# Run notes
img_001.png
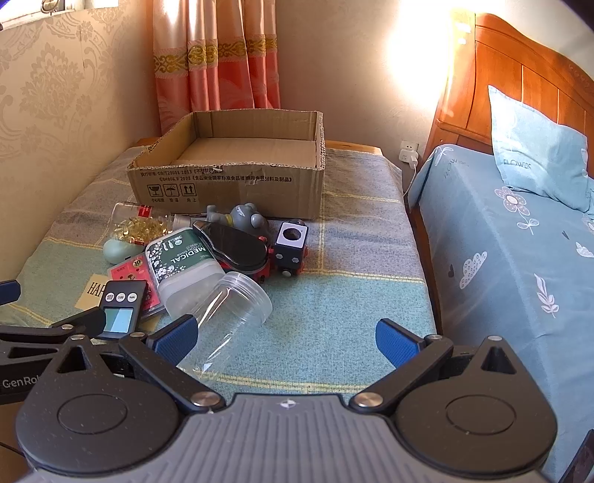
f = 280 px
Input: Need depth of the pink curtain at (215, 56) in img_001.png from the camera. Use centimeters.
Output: 54.2 centimetres.
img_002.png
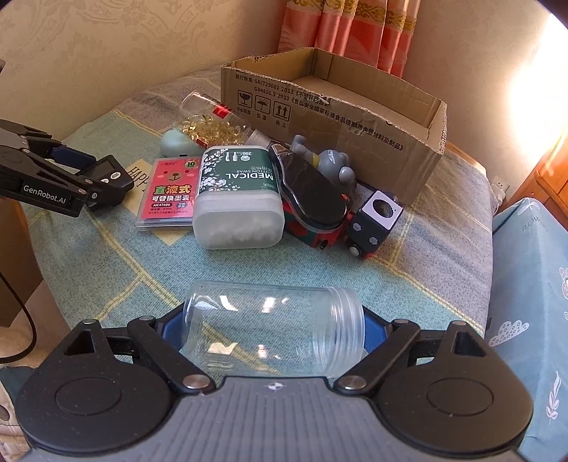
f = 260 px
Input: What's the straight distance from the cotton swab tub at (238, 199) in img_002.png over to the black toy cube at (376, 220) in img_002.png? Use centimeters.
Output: 9.6 centimetres.
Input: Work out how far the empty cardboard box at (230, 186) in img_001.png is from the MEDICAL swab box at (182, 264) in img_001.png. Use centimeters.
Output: 11.9 centimetres.
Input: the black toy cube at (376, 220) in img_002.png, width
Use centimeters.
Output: 2.8 centimetres.
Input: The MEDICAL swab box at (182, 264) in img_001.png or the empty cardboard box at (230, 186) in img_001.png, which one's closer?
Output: The MEDICAL swab box.
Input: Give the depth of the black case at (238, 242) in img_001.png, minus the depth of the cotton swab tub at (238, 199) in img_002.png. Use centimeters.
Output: 8.8 centimetres.
